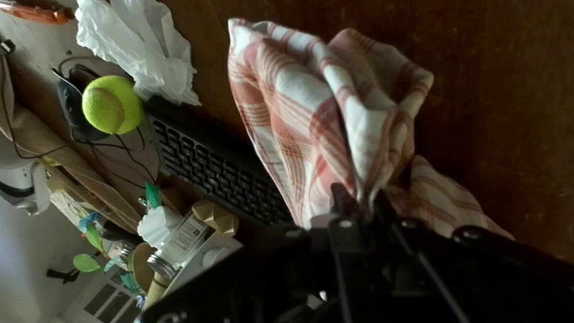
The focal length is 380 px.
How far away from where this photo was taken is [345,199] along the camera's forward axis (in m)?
0.151

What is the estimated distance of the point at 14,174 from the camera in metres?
0.734

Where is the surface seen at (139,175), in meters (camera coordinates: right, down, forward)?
(-0.242, 0.023, 0.613)

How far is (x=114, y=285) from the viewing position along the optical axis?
233.4cm

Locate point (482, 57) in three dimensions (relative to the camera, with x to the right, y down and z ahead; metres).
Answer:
(0.112, -0.060, 0.217)

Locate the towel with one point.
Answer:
[303,121]

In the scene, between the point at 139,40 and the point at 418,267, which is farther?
the point at 139,40

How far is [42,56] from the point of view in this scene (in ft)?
1.655

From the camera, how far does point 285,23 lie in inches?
10.75

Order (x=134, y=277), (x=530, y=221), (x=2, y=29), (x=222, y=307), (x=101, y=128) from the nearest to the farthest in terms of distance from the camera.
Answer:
1. (x=222, y=307)
2. (x=530, y=221)
3. (x=101, y=128)
4. (x=2, y=29)
5. (x=134, y=277)

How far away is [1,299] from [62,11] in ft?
6.922

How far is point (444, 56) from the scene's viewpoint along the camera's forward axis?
0.229 meters

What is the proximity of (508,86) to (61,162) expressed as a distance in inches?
28.24

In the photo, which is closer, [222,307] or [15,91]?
[222,307]

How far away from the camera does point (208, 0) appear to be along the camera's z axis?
11.61 inches

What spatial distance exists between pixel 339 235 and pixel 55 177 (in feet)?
2.749

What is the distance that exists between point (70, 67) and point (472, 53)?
0.469 meters

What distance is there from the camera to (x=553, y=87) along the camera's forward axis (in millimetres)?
210
